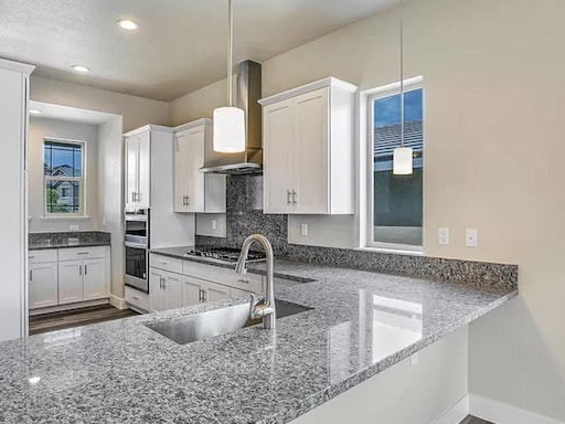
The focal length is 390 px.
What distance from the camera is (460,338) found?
2.44 metres

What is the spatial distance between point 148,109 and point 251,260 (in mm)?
3096

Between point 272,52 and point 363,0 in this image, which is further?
point 272,52

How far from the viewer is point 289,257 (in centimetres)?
372

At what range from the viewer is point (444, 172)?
2585mm

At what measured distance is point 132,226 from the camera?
203 inches

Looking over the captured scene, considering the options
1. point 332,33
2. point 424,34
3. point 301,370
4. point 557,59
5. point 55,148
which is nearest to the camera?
point 301,370

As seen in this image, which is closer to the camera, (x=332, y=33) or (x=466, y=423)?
(x=466, y=423)

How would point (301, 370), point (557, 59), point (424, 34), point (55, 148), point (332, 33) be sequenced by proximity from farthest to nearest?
1. point (55, 148)
2. point (332, 33)
3. point (424, 34)
4. point (557, 59)
5. point (301, 370)

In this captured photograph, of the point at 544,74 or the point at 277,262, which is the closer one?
the point at 544,74

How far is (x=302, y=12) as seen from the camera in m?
3.02

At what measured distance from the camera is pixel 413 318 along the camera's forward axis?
66.0 inches

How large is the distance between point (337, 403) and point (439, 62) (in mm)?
2251

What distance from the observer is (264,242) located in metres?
1.63

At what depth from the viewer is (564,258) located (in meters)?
2.07

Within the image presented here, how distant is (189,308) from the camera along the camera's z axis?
6.22 feet

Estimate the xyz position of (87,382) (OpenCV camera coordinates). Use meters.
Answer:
(-0.53, 0.47, 1.10)

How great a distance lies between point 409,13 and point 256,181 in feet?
7.15

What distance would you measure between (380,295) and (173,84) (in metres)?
3.88

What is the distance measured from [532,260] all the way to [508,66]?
1.17m

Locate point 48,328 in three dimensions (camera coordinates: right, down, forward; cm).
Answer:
(-269, 134, 467)

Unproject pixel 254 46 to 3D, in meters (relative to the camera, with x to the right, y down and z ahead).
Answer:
(-0.26, -1.55, 3.69)

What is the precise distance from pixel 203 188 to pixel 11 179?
1938 mm
